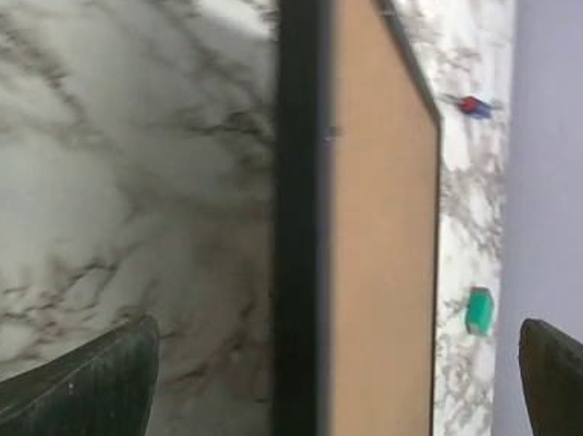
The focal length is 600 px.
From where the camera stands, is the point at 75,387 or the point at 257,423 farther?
the point at 257,423

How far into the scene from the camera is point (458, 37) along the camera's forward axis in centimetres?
66.9

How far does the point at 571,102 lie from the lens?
0.867 metres

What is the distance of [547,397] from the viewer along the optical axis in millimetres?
118

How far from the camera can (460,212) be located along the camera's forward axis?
68.9 cm

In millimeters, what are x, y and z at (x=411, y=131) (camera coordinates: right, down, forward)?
(73, -53, 364)

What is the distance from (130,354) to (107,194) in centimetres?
14.6

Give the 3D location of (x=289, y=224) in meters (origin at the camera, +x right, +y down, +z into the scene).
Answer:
(0.000, 0.002, 0.178)

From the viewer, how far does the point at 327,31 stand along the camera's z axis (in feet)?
0.578

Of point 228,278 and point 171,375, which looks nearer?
point 171,375

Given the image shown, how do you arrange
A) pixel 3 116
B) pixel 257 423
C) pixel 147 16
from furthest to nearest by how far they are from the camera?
pixel 257 423 > pixel 147 16 > pixel 3 116

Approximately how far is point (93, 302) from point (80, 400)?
15.7 centimetres

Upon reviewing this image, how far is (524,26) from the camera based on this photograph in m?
0.925

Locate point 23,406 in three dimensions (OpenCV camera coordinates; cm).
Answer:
(-4.1, 2.9, 9.5)

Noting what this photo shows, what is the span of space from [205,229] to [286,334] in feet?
0.488

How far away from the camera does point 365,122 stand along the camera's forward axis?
0.774 feet

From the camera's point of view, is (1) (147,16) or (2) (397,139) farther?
(2) (397,139)

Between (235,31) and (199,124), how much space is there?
0.204 ft

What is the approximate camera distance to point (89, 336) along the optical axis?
259 mm

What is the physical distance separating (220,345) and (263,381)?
49 mm

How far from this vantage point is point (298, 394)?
0.178m

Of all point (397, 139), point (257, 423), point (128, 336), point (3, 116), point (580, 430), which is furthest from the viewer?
point (257, 423)

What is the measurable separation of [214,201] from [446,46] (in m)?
0.410
